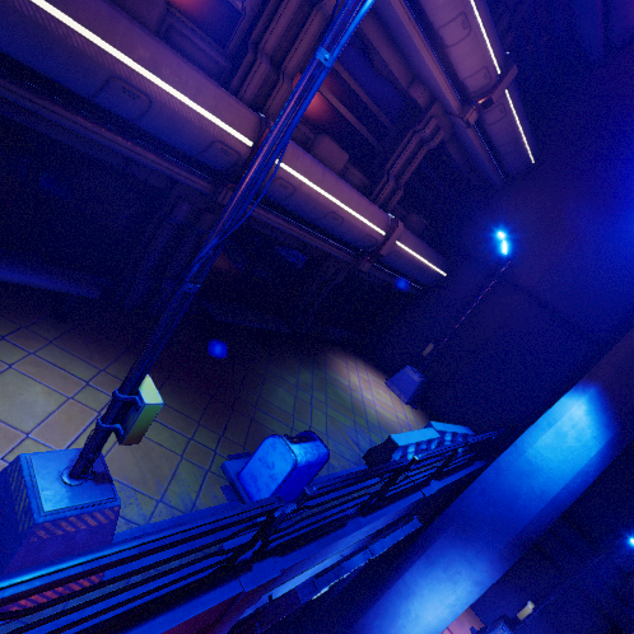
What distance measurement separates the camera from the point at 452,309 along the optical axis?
14685 mm

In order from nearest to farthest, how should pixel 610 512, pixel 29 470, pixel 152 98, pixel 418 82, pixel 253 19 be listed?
1. pixel 29 470
2. pixel 152 98
3. pixel 253 19
4. pixel 418 82
5. pixel 610 512

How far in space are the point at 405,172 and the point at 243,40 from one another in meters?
5.75

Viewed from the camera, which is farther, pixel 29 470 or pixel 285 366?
pixel 285 366

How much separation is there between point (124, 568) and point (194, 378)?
3903 mm

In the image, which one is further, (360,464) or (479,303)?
(479,303)

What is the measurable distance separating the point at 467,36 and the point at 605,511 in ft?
45.5

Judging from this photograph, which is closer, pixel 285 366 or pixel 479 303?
pixel 285 366

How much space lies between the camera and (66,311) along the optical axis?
702 centimetres

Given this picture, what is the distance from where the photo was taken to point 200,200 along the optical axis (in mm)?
8071

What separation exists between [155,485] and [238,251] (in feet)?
19.8

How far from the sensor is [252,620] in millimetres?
5582

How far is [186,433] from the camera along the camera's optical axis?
6.59 meters

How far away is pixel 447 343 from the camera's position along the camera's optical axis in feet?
48.0

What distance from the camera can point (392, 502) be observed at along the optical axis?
25.4ft

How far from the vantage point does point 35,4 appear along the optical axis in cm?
452

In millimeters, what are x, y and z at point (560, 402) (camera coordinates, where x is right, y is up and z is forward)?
(5831, -2046, 9669)

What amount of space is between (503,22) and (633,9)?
5.21m

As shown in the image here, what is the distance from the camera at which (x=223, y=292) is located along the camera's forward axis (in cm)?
1063

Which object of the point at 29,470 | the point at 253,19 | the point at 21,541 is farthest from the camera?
the point at 253,19

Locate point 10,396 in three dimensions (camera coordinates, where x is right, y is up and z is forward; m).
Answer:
(-3.92, -1.01, 5.29)

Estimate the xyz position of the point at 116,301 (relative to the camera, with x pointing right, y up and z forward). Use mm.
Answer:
(-4070, 331, 8345)

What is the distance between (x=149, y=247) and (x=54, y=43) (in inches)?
149
